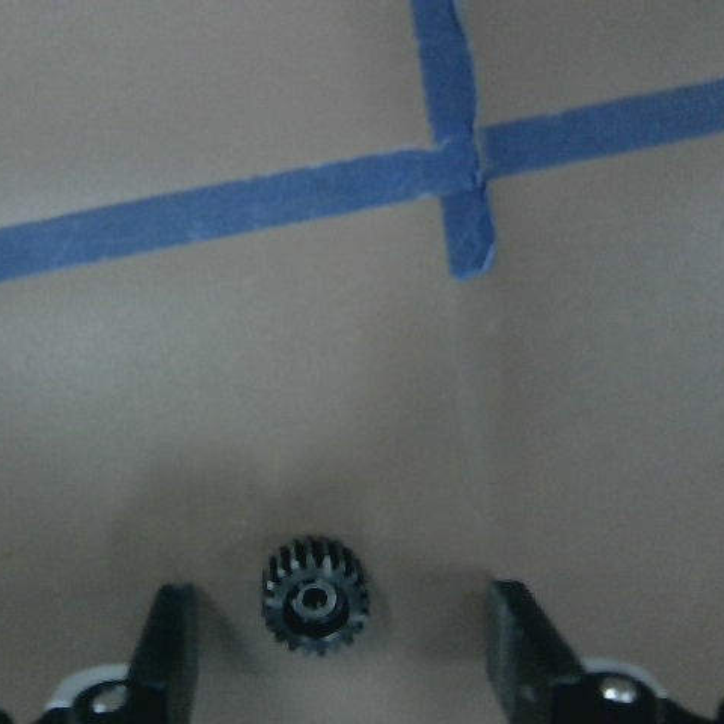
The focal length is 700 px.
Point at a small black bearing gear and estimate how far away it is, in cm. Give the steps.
Location: (315, 595)
Opposite edges: (315, 537), (315, 653)
Apparent size = 653 − 537 = 116 px
Actual size ≈ 2.4 cm
Depth = focal length × actual size / apparent size = 700 × 2.4 / 116 = 14.5 cm
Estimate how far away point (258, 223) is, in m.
0.137
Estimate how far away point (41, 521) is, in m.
0.147
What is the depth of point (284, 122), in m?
0.134
